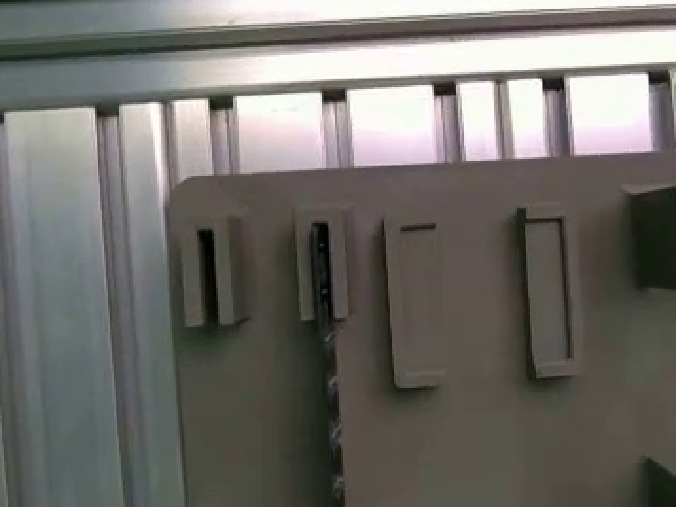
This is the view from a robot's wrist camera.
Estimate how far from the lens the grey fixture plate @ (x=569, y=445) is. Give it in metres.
Roughly 0.258 metres from the viewpoint.
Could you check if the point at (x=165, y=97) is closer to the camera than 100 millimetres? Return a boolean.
false
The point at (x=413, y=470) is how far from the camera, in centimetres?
The point at (x=413, y=470) sits about 26.0 centimetres away.
